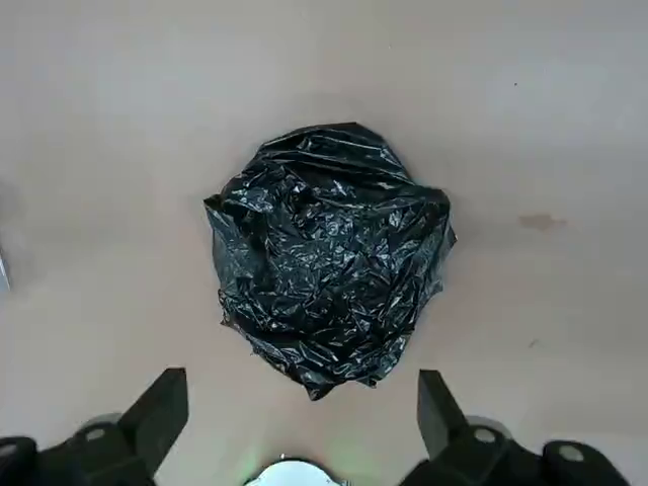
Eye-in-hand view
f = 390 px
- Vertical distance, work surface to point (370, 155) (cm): 3.7
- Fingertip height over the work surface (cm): 41.8
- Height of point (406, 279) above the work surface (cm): 2.1
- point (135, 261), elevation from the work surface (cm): 0.0
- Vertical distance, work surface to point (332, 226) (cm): 1.6
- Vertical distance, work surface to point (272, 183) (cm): 4.0
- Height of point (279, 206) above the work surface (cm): 3.8
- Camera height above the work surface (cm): 54.8
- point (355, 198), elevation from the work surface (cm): 5.2
